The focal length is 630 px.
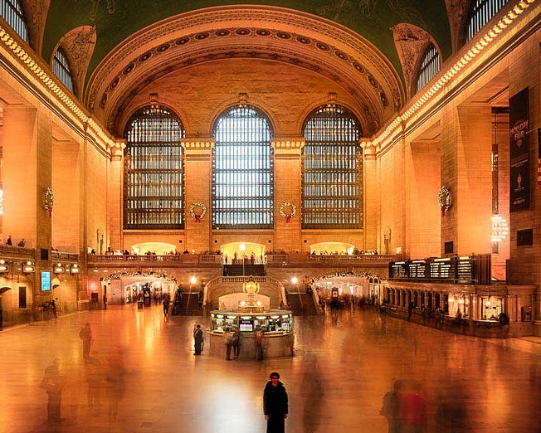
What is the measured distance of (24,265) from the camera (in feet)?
91.5

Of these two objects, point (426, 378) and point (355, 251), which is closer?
point (426, 378)

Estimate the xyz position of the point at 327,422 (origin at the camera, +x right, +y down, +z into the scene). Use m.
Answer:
(0.83, 3.05, 9.42)

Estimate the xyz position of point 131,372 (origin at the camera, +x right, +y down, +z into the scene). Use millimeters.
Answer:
(-3022, 3398, 13583)

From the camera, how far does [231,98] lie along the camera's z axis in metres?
49.4

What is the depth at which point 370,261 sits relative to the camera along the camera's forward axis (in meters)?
40.9

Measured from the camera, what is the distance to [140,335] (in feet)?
70.2

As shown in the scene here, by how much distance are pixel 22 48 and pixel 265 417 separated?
2308 centimetres

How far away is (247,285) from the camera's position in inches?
1242

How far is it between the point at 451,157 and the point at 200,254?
17755mm

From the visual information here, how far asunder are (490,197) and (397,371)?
18195mm

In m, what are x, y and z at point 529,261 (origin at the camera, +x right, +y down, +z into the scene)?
(9.22, 1.61, 23.20)

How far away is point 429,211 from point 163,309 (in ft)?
56.9

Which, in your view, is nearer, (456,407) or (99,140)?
(456,407)

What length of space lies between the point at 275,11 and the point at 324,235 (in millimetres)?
17421

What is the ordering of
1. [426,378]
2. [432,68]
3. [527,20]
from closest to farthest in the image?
[426,378], [527,20], [432,68]

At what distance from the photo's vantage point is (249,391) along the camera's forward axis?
11.8 m

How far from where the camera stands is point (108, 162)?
156 feet

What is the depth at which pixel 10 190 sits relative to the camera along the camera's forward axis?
29557 mm

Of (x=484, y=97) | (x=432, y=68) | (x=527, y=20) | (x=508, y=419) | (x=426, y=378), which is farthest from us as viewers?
(x=432, y=68)

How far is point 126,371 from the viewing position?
13799mm

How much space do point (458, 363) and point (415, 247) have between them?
24.5 metres

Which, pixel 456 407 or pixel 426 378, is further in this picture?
pixel 426 378
